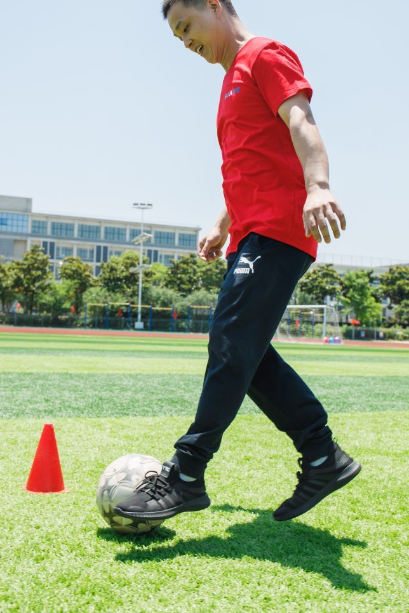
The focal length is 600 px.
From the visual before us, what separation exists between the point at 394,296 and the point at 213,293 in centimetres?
2509

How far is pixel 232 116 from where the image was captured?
106 inches

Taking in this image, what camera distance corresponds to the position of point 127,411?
6.04 meters

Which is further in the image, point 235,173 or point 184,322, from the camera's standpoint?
point 184,322

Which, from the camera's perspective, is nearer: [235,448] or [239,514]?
[239,514]

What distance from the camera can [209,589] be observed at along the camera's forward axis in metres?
1.93

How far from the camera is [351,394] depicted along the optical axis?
8.68 m

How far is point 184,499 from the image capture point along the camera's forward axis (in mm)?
2424

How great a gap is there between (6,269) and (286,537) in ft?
194

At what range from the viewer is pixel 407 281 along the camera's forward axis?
7282 centimetres

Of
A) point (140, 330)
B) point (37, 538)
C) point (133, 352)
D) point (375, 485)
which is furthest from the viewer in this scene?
point (140, 330)

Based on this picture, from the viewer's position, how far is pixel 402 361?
2107 cm

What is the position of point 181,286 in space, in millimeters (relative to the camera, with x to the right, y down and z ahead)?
(-2530, -2189, 65685)

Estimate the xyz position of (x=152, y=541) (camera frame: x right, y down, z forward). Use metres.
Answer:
(-0.21, 0.94, 2.43)

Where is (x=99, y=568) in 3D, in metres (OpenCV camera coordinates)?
(-0.36, 0.90, 2.07)

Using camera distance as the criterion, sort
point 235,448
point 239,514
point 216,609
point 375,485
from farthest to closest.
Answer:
1. point 235,448
2. point 375,485
3. point 239,514
4. point 216,609

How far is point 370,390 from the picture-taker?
30.5 feet

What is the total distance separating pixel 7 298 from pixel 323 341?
32765mm

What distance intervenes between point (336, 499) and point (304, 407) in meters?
0.79

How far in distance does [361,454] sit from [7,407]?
3.57 m

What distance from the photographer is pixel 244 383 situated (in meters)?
2.42

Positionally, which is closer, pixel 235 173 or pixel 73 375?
pixel 235 173

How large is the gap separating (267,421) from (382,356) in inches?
798
